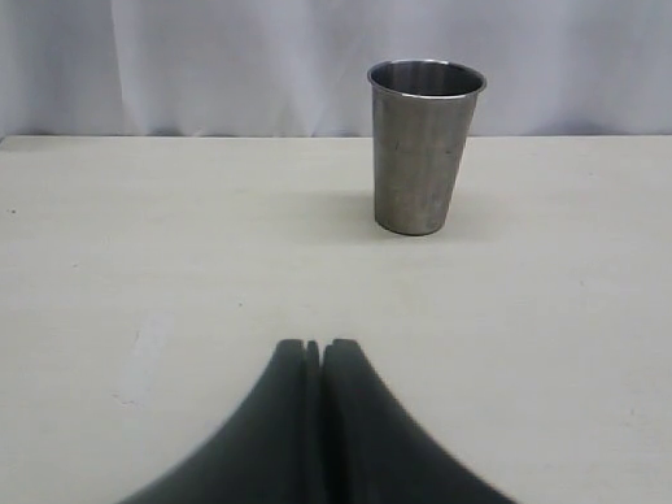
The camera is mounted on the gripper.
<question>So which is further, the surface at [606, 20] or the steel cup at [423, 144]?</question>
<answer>the surface at [606, 20]</answer>
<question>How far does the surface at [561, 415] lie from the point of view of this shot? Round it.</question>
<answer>14 inches</answer>
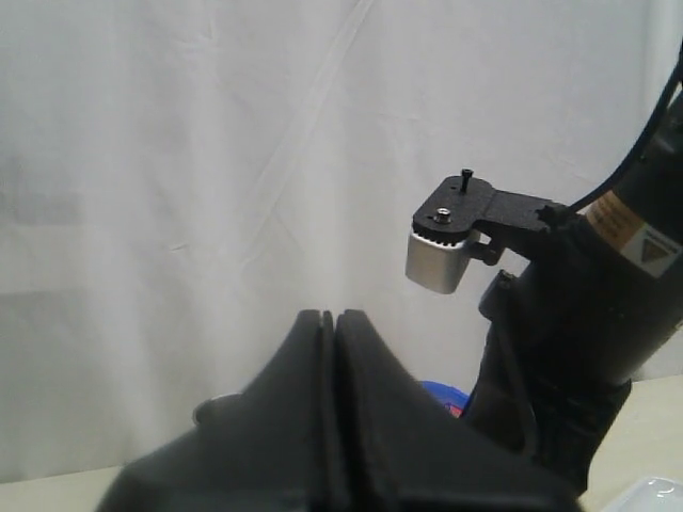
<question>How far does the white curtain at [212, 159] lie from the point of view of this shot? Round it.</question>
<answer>23 inches</answer>
